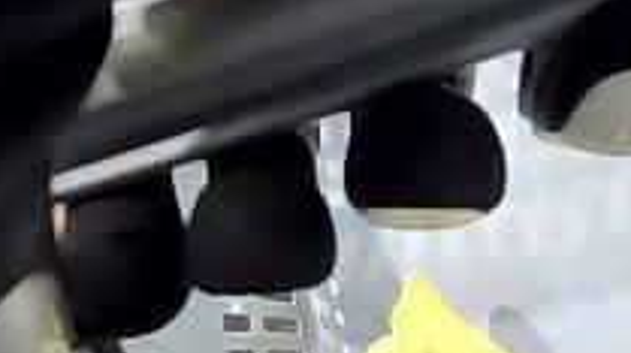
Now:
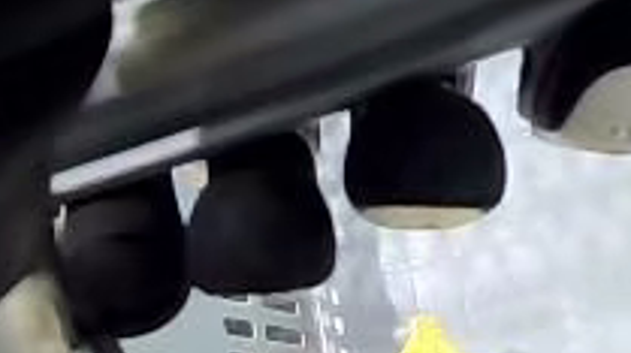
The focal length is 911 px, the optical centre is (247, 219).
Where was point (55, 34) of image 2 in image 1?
on the gripper
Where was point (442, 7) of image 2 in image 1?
on the gripper
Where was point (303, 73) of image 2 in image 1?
on the gripper
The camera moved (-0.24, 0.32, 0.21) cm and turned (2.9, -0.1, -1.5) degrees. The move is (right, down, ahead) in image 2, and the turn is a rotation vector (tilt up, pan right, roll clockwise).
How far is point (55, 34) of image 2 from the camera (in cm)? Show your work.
In image 1: it moves with the camera, so can't triangulate
Depth by eye: about 5.9 cm
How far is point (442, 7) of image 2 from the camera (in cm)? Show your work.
In image 1: it moves with the camera, so can't triangulate
Depth by eye: about 8.0 cm
